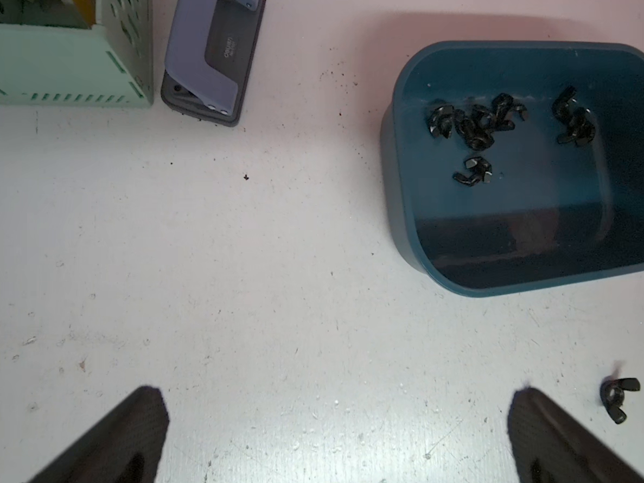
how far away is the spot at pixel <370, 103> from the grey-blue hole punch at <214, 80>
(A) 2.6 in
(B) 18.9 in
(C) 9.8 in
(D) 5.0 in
(D) 5.0 in
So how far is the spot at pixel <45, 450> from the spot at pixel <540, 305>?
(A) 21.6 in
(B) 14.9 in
(B) 14.9 in
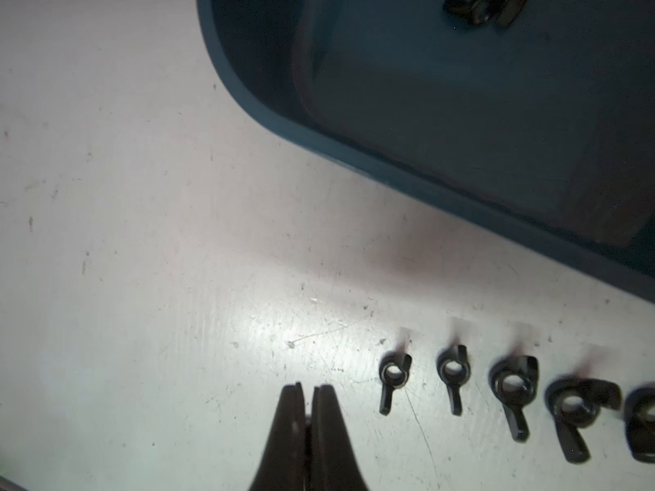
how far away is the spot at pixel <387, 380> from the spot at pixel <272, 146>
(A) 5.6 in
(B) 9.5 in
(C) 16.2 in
(A) 5.6 in
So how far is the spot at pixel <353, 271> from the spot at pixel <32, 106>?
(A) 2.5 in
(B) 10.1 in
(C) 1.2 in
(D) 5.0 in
(B) 10.1 in
